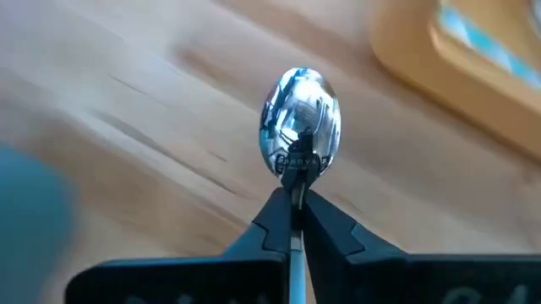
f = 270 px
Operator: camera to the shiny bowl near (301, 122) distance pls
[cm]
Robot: 9.8 centimetres
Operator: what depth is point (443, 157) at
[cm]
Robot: 15.2 centimetres
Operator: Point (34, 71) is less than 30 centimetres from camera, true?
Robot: yes
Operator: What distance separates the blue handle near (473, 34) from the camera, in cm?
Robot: 15.5 centimetres
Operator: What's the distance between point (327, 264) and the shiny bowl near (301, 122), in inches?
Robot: 1.9 inches
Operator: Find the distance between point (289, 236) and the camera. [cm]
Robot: 6.7 centimetres
